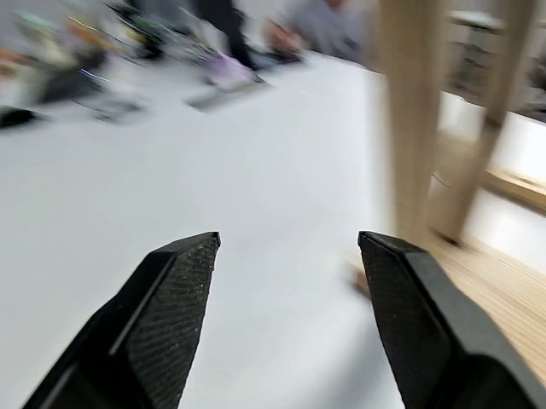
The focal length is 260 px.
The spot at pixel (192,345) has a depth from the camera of 7.9 cm.
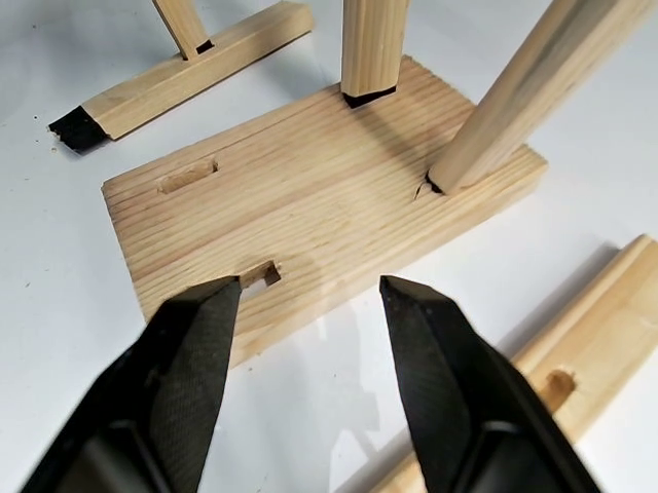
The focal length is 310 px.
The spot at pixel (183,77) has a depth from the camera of 24.9 cm.
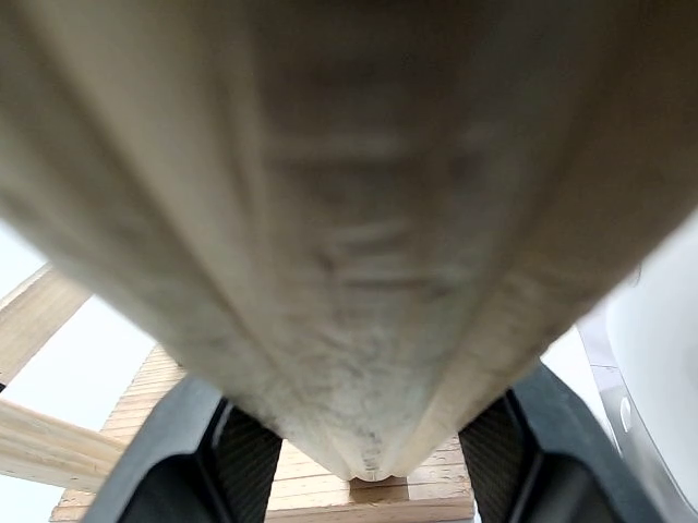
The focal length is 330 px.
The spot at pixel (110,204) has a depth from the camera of 3.6 cm.
